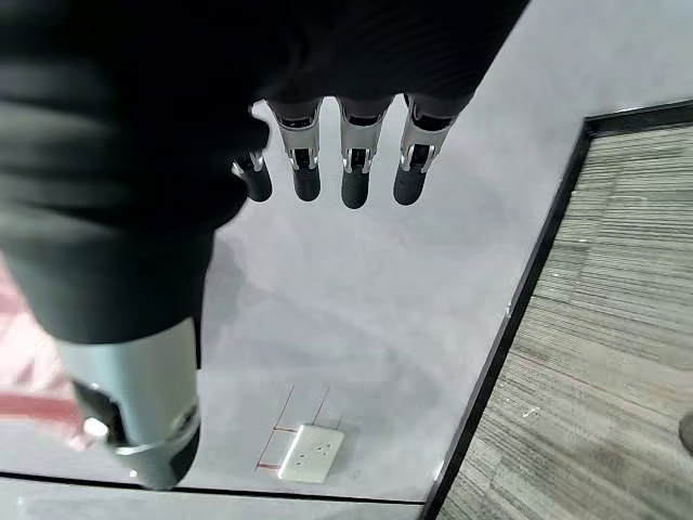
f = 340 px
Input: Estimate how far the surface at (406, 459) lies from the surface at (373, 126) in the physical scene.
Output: Approximately 630 mm
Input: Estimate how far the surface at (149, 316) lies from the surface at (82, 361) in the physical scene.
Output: Approximately 14 mm
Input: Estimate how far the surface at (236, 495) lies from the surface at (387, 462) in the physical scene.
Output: Approximately 262 mm
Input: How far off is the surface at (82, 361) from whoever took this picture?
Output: Approximately 62 mm
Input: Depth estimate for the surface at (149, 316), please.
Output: Approximately 62 mm
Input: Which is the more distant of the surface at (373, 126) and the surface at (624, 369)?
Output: The surface at (624, 369)
